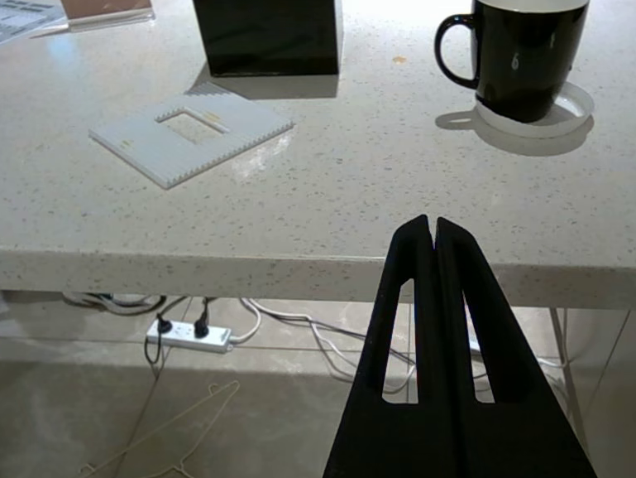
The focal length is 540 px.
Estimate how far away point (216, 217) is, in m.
0.38
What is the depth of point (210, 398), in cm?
128.5
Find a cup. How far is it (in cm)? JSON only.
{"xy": [523, 22], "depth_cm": 40.5}
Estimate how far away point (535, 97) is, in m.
0.46
